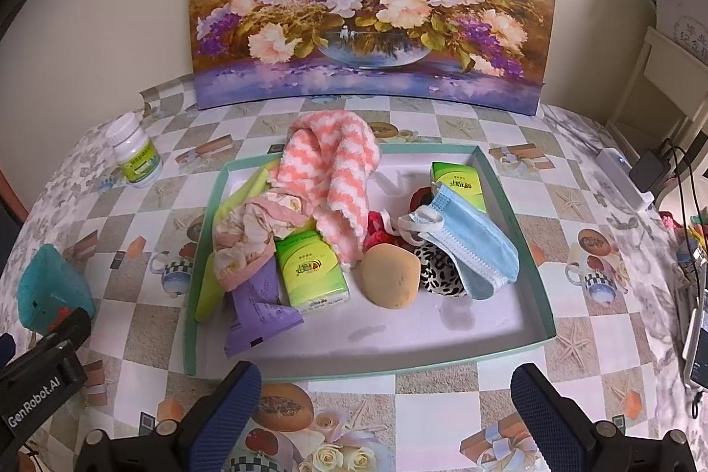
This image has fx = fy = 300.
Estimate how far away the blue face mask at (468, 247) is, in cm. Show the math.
Real size ≈ 8.3 cm
Edge pixels: (421, 206), (509, 283)
Size in the image = √((509 - 421)² + (283 - 206)²) = 117 px
Depth = focal length · real size / size in the image = 300 · 8.3 / 117 = 21.3 cm
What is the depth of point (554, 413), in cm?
7.1
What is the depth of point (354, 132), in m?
0.22
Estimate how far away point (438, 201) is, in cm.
22.1
